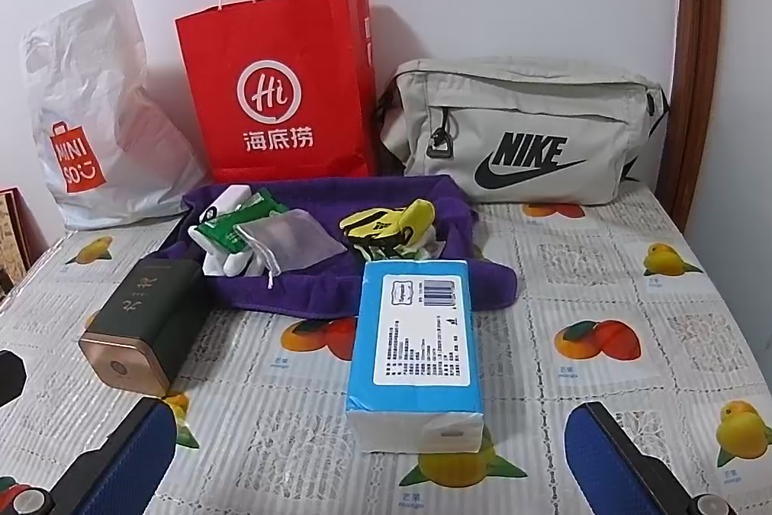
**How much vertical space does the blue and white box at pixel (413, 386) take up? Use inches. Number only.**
2.4

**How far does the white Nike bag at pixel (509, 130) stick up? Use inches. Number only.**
6.5

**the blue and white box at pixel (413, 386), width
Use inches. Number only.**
3.4

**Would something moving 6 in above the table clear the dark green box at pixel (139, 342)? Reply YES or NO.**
YES

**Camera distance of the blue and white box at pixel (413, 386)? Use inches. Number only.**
11.8

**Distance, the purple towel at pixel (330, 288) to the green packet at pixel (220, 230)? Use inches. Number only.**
5.5

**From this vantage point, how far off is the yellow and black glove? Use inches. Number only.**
19.0

